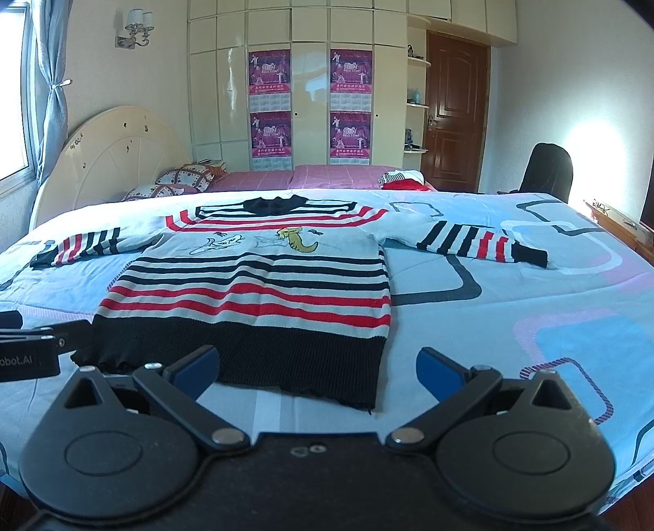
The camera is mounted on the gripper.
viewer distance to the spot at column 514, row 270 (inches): 16.0
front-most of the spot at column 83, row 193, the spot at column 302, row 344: spot at column 302, row 344
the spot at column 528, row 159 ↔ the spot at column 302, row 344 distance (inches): 132.0
